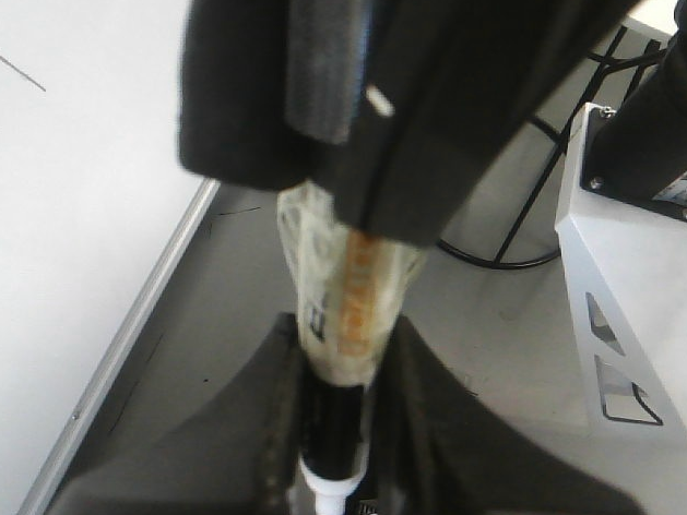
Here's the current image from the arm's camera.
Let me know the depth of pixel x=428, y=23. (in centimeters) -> 4.8 centimeters
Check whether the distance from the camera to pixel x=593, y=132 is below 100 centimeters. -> Yes
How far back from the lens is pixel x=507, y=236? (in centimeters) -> 117.9 centimeters
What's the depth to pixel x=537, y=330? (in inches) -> 43.5 inches
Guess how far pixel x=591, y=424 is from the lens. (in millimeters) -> 506 millimeters
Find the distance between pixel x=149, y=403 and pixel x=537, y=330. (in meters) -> 0.758 meters
